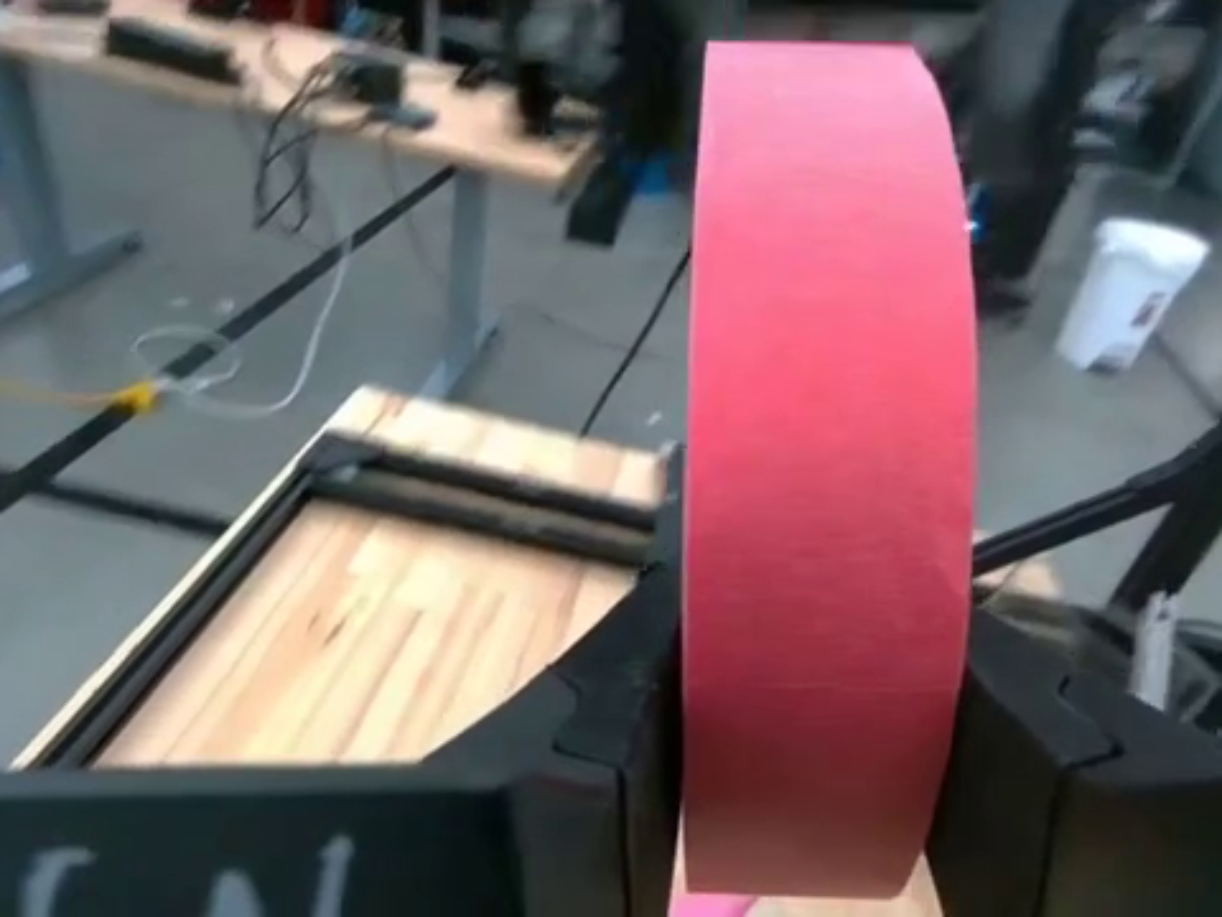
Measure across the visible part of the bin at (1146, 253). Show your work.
Physical span ~ 64.7 cm
Edges: (1106, 367), (1159, 224)
Span in the image = sqrt((1159 - 1106)**2 + (367 - 224)**2) = 153 px
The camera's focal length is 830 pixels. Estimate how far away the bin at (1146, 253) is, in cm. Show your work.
Distance = focal length * physical span / span in the image = 830 * 64.7 / 153 = 351.0 cm
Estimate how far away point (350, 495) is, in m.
0.717
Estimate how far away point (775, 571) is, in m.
0.074
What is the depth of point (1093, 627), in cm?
72.7
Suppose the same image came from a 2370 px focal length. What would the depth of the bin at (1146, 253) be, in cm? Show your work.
Distance = focal length * physical span / span in the image = 2370 * 64.7 / 153 = 1002.2 cm
